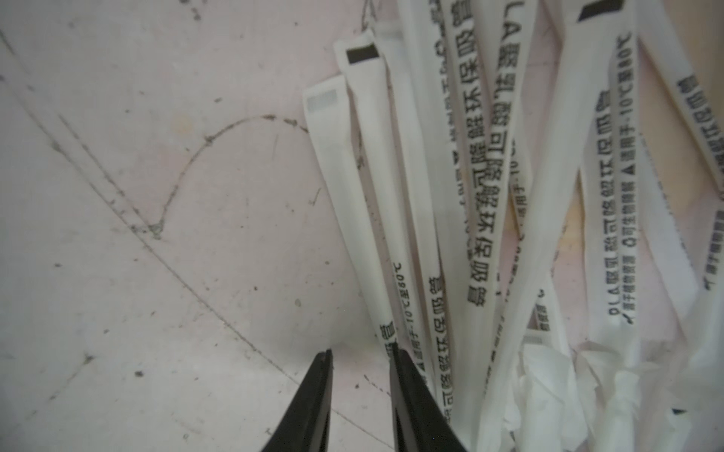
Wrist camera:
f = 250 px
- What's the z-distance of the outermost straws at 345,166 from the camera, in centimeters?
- 8.8 cm
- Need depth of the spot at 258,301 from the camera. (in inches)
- 3.8 in
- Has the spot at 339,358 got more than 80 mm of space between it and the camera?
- Yes
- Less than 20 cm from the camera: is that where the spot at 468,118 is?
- Yes
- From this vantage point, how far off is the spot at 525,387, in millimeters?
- 117 mm
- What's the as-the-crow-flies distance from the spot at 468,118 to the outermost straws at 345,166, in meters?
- 0.045 m
